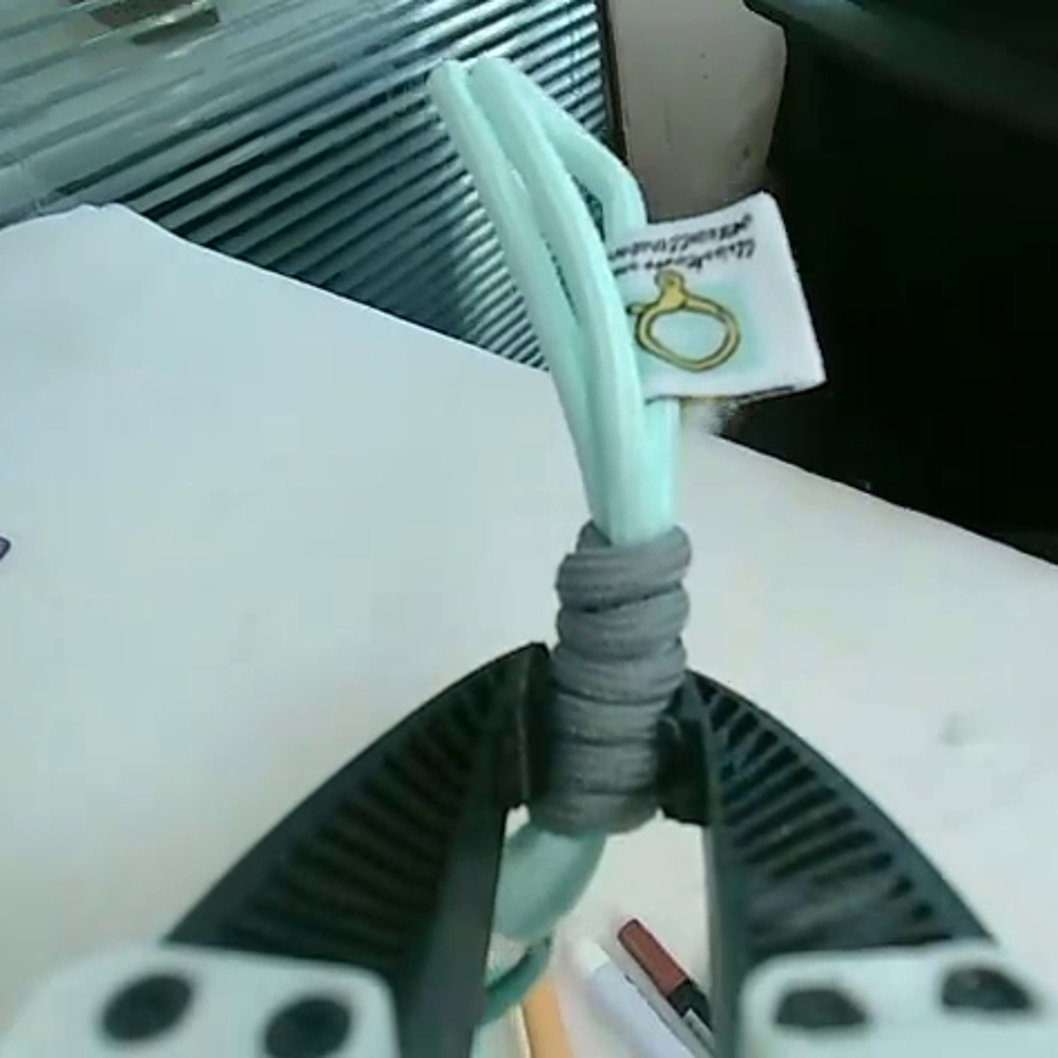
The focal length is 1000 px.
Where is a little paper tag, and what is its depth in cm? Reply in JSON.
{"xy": [713, 293], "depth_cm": 12.9}
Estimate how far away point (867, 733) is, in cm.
37.6
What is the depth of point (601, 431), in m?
0.125
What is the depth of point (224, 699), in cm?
38.2
